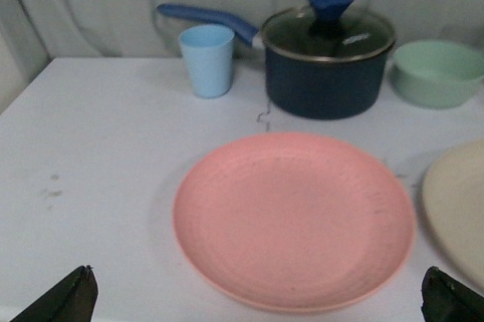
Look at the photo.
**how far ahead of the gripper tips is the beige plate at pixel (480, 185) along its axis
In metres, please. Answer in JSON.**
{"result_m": 0.284}

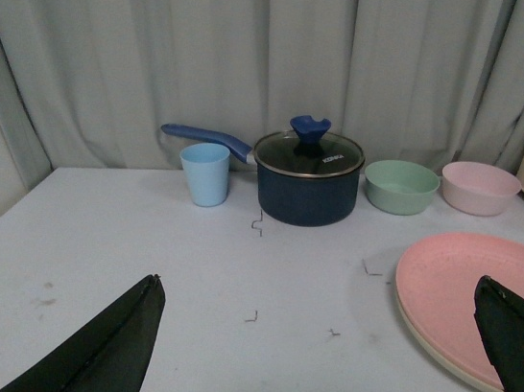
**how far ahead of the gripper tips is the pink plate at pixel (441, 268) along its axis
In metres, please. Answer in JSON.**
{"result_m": 0.291}

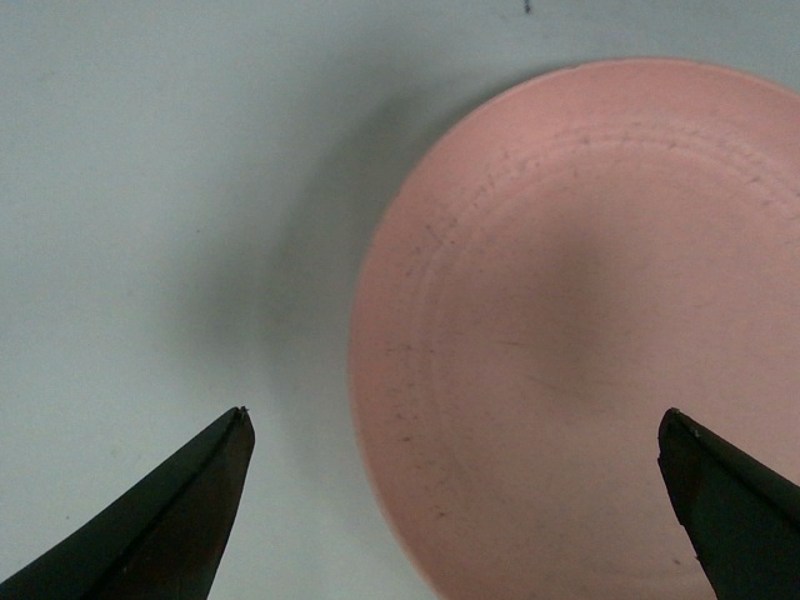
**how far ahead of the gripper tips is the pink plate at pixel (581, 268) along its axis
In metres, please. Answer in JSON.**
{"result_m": 0.110}

